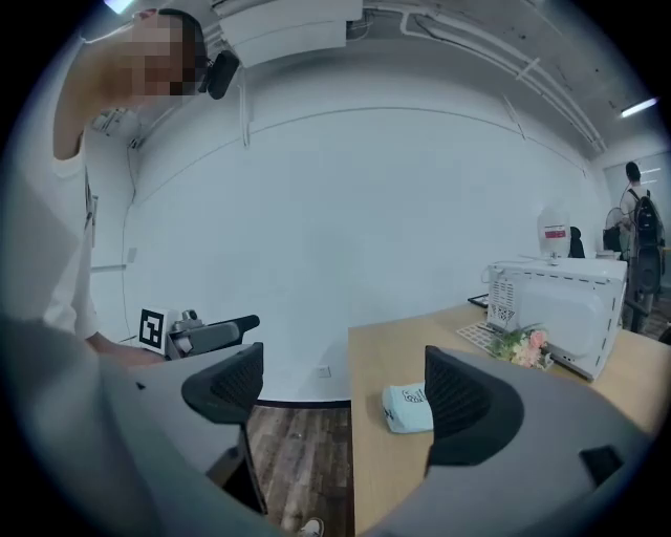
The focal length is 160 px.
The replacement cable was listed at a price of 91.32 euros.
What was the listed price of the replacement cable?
The replacement cable was listed at 91.32 euros.
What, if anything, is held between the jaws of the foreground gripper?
Nothing at all
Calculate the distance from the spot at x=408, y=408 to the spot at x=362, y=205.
36.0 inches
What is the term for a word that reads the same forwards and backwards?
A word that reads the same forwards and backwards is called a palindrome.
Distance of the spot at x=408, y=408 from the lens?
9.5 inches
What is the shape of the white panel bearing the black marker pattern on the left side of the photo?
Square
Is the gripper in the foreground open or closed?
The gripper in the foreground is open.
